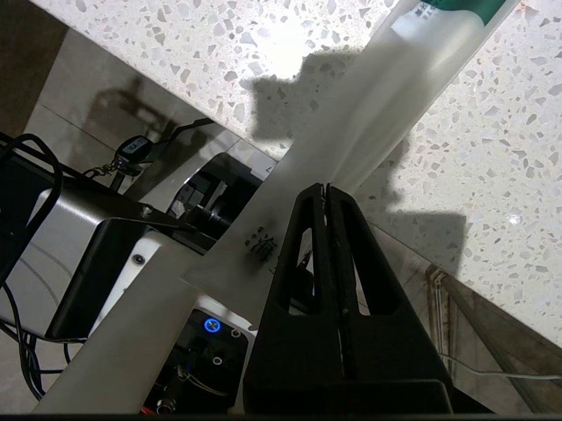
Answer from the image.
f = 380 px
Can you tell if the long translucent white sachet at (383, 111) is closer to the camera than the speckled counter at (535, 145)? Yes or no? Yes
